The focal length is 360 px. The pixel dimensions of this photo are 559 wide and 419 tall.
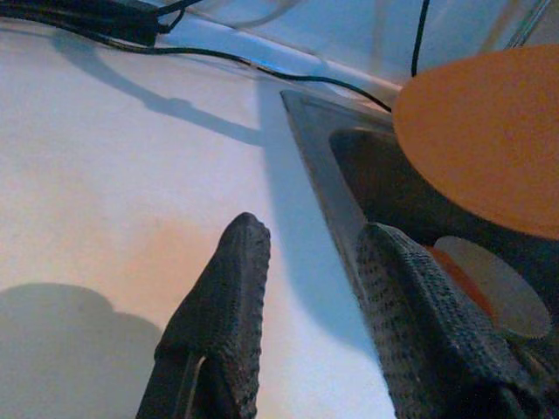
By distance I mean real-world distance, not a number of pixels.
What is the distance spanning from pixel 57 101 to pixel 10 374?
0.607 feet

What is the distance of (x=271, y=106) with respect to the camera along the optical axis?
0.36 m

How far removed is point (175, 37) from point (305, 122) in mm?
193

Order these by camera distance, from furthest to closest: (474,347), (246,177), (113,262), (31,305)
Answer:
(246,177)
(113,262)
(31,305)
(474,347)

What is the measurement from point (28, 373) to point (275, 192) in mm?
152

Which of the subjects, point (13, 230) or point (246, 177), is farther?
point (246, 177)

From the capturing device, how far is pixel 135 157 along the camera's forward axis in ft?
0.66

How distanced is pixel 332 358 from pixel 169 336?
8.7 cm

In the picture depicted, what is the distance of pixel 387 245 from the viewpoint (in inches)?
3.28

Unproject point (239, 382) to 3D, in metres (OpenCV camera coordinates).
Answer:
(-0.007, 0.029, 0.060)

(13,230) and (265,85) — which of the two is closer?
(13,230)

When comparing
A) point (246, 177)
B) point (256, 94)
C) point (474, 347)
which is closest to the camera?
point (474, 347)

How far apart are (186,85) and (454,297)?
0.31m

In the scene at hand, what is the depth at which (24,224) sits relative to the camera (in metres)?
0.14

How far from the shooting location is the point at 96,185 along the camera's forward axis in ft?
0.56

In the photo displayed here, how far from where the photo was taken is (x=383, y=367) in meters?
0.07

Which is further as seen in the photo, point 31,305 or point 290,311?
point 290,311

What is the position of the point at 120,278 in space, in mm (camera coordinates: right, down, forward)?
(-61, 24, 134)

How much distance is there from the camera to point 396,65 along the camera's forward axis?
48.3 centimetres

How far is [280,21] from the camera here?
0.43m

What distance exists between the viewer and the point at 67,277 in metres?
0.13

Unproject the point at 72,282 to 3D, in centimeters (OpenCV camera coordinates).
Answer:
(-7.5, 2.4, 12.6)

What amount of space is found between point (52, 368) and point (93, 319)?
0.02 metres
